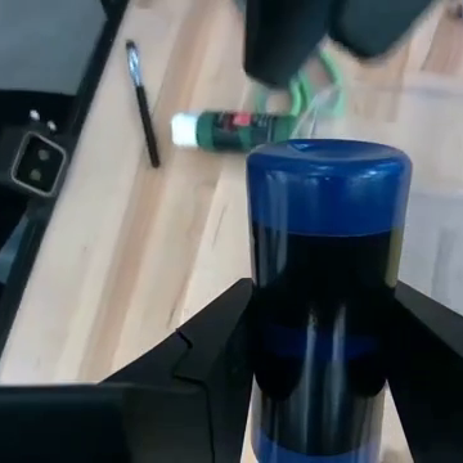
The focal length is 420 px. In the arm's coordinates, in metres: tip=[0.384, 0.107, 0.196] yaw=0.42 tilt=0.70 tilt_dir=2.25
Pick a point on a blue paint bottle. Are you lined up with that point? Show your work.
Blue paint bottle: pixel (324, 259)
Going straight down, the gripper lands at: (325, 300)
Offset right in the image ~ 0.004 m
Offset up in the image ~ 0.002 m
Image right, in the arm's axes = (cos(yaw), sin(yaw)) = (cos(0.42), sin(0.42)) = (0.913, 0.408)
Image up, in the arm's axes = (-sin(yaw), cos(yaw)) = (-0.408, 0.913)
Move = offset right * image right + offset up * image up = 0.004 * (0.913, 0.408) + 0.002 * (-0.408, 0.913) = (0.003, 0.003) m
Target = tip + move = (0.384, 0.107) + (0.003, 0.003) = (0.387, 0.110) m
Length of the move = sqrt(0.003**2 + 0.003**2) = 0.004 m
Lined up (within 0.02 m)? 0.004 < 0.02, so yes
